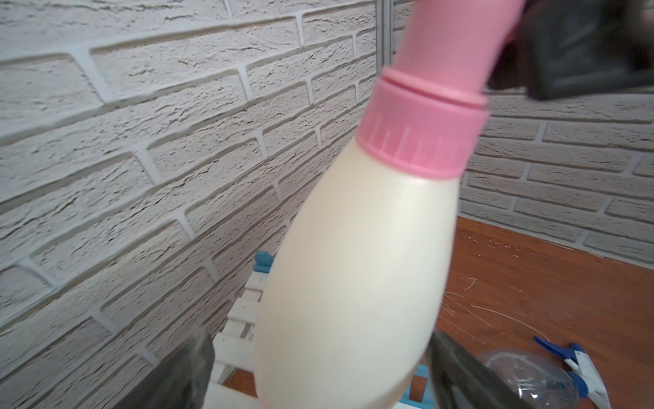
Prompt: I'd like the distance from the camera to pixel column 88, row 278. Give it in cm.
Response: about 27.0 cm

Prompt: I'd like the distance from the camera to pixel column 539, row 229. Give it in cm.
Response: about 58.9 cm

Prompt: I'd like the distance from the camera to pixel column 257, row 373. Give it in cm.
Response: about 9.0 cm

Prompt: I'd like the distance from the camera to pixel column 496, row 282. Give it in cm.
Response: about 49.0 cm

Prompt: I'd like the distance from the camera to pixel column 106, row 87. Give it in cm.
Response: about 23.8 cm

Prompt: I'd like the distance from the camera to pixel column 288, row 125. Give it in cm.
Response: about 43.3 cm

